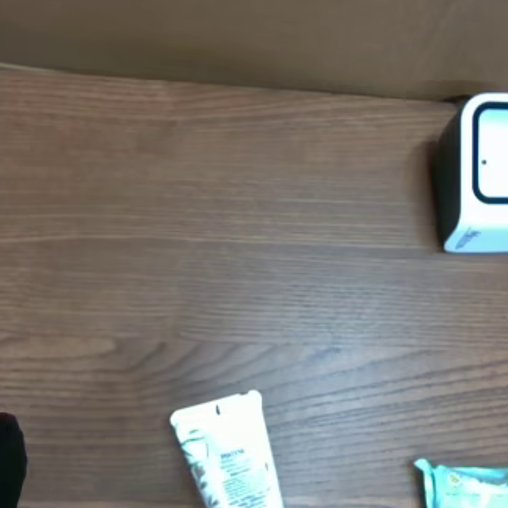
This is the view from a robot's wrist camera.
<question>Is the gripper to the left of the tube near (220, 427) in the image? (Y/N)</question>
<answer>N</answer>
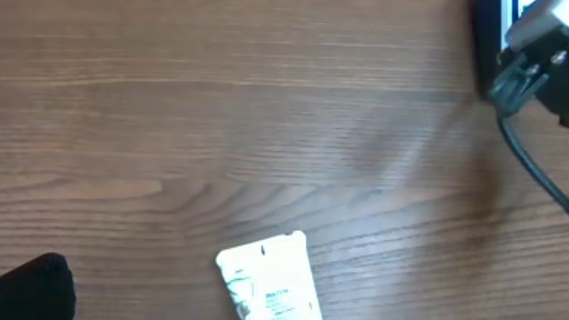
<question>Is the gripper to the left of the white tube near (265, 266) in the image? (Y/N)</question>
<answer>N</answer>
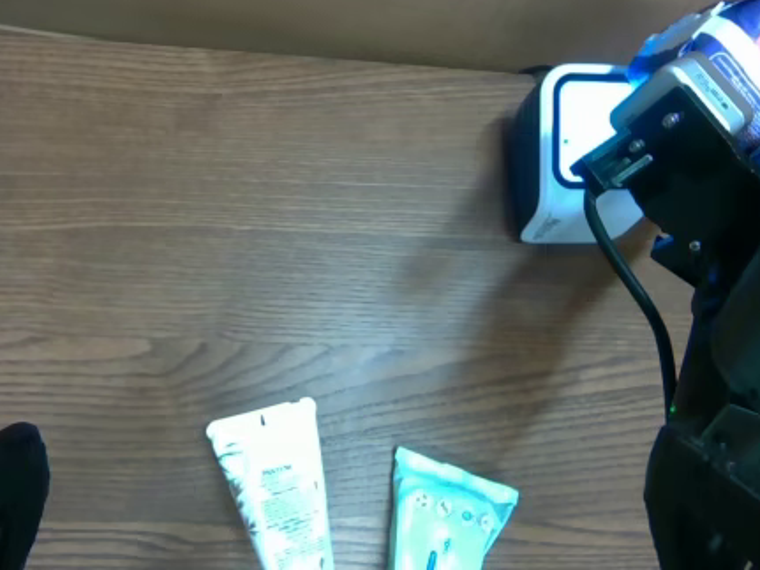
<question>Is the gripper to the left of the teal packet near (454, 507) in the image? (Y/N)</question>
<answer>Y</answer>
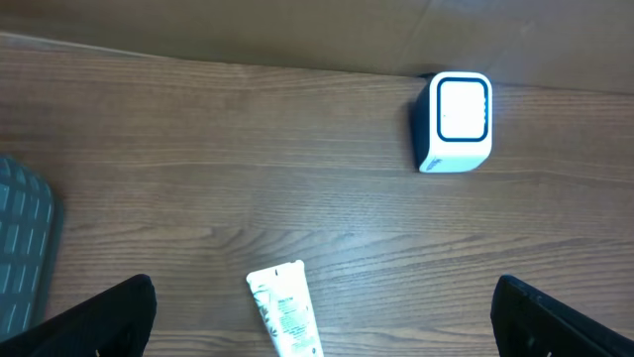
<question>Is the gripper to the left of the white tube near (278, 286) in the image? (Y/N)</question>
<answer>N</answer>
